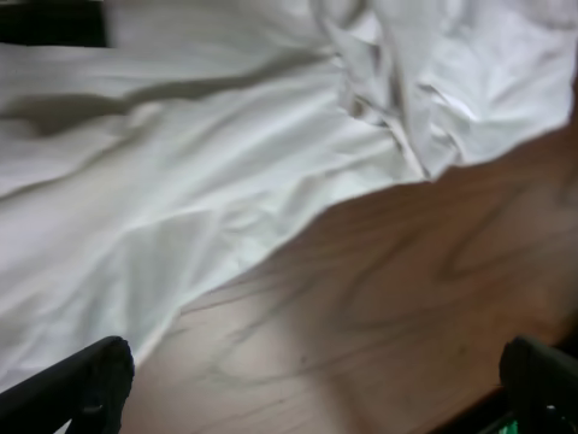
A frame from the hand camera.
Am I right that the surface at <81, 122> is closer to the camera than the surface at <573, 228>, or not? Write 1 for yes and 0 for no.
1
Is distance camera to the surface at <358, 369> smaller than 20 cm? Write 1 for yes and 0 for no.
0
Tell me the distance from the viewpoint to the surface at <231, 228>. [centimeters] Number only.
22.0
Is the separation between the surface at <417, 365> and the camera under 80 cm? Write 1 for yes and 0 for no.
1
